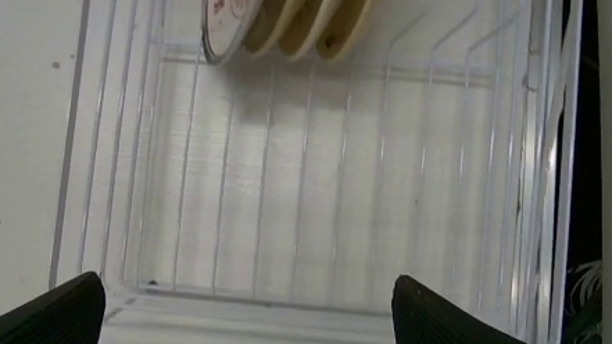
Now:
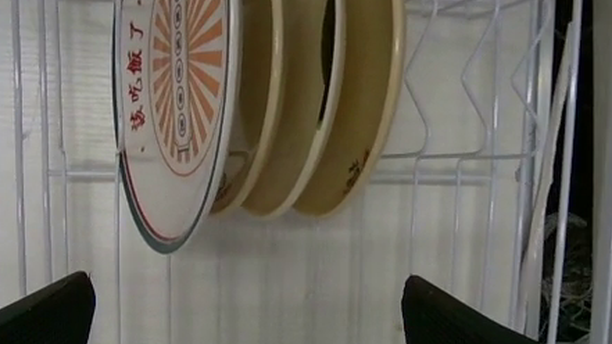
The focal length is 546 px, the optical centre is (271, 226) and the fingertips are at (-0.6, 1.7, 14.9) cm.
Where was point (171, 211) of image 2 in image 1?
[225, 40]
